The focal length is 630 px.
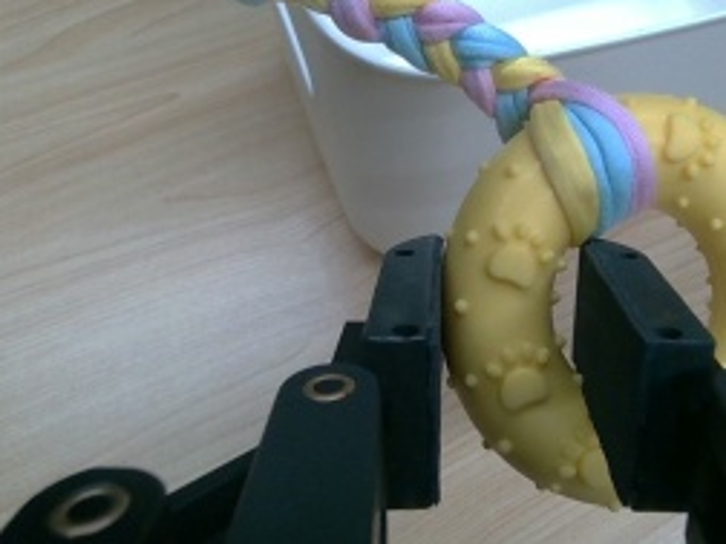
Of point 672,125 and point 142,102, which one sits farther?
point 142,102

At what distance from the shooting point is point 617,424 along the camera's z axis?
3.01 inches

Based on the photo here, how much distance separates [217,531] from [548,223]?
2.14 inches

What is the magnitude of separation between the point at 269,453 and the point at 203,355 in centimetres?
23.4

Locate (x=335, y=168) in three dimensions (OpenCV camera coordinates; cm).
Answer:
(-1.0, -4.1, 25.0)

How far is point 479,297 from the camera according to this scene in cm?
8.6

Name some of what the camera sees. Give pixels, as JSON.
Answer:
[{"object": "braided rope", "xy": [416, 18]}]

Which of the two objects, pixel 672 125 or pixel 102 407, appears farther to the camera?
pixel 102 407

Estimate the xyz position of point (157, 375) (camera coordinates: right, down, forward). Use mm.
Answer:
(-87, 44, 284)

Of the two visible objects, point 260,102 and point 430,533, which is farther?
point 260,102

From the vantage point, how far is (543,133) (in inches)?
3.23

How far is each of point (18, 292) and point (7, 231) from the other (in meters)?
0.03

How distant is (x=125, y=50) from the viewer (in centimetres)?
34.8

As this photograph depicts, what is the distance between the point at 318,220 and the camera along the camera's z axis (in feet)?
1.01

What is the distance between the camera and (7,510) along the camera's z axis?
0.27 metres

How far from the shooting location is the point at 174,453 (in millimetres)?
272

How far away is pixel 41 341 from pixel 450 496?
187mm

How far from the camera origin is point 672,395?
0.227 feet
